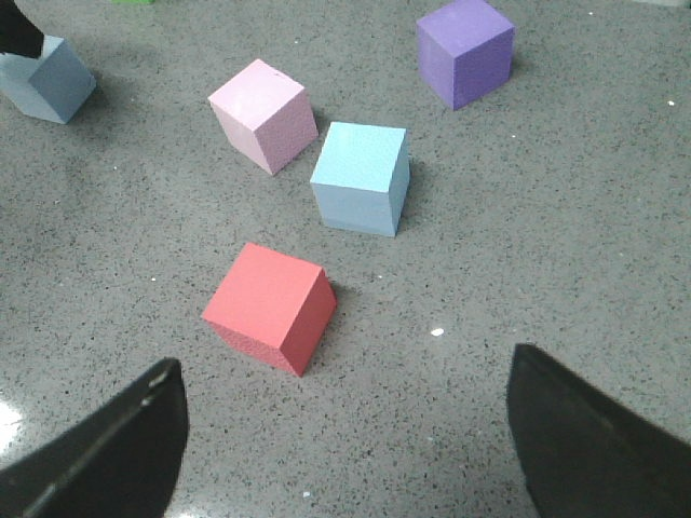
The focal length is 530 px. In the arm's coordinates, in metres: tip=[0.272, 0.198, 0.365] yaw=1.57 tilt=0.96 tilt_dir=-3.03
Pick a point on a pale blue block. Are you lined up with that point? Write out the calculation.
Pale blue block: at (362, 176)
Spot straight below the gripper: below the picture
Gap right in the picture ≈ -0.019 m
Gap up in the picture ≈ 0.219 m
Picture right, in the arm's axes = (cos(yaw), sin(yaw)) = (cos(1.57), sin(1.57)) = (0.001, 1.000)
Picture up, in the arm's axes = (-sin(yaw), cos(yaw)) = (-1.000, 0.001)
Move = gap right × picture right + gap up × picture up = -0.019 × (0.001, 1.000) + 0.219 × (-1.000, 0.001) = (-0.219, -0.019) m
Goal = tip + move = (0.272, 0.198) + (-0.219, -0.019) = (0.053, 0.179) m
Length of the move = √((-0.219)² + (-0.019)²) = 0.220 m
Lined up (within 0.02 m)? 0.220 ≥ 0.02, so no
